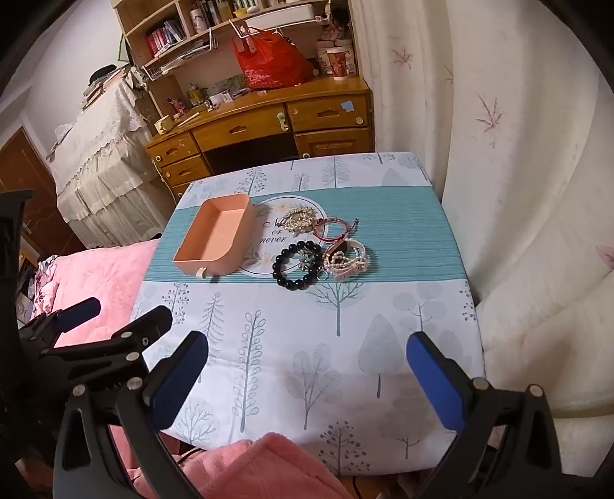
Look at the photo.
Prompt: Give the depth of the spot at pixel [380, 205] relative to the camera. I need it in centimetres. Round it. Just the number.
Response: 44

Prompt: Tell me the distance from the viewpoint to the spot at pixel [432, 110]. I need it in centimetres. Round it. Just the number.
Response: 34

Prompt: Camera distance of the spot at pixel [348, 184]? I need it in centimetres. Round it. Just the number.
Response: 49

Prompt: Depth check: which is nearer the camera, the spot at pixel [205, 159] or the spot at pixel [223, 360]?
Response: spot at pixel [223, 360]

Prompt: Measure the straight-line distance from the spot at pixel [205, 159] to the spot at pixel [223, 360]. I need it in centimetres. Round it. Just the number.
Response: 110

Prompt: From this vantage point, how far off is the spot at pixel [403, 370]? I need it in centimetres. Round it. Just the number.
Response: 27

